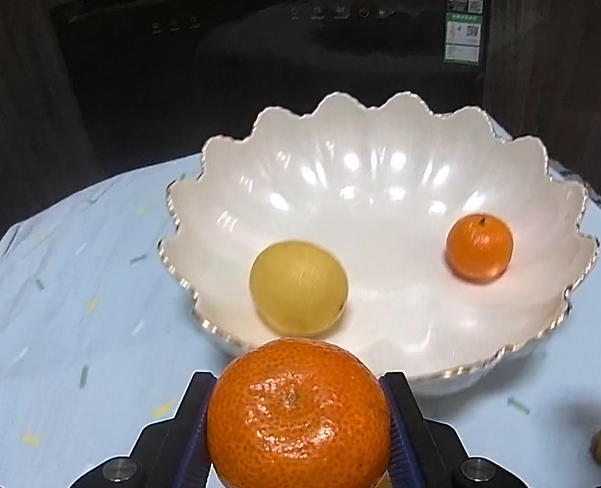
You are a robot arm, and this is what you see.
Question: Tell me the distance between the camera and pixel (291, 83).
a: 168.2 centimeters
b: 98.2 centimeters
c: 33.5 centimeters
d: 57.4 centimeters
Answer: d

Question: Tell me the distance between the camera and pixel (6, 36).
a: 50.7 centimeters
b: 75.7 centimeters
Answer: a

Question: Tell me the distance between the camera and pixel (455, 147).
a: 76.0 centimeters
b: 17.9 centimeters
c: 36.9 centimeters
Answer: c

